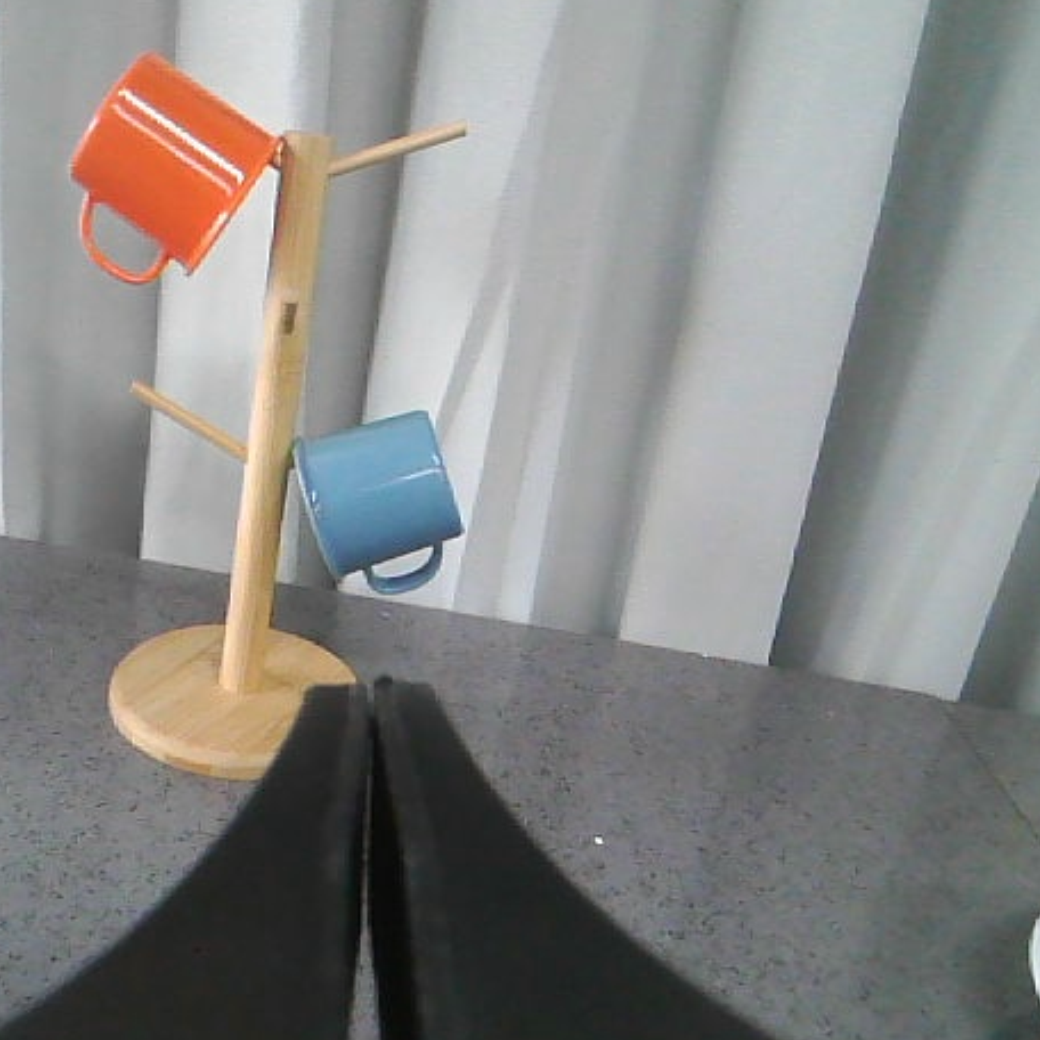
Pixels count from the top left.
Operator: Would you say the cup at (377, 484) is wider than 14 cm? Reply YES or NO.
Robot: NO
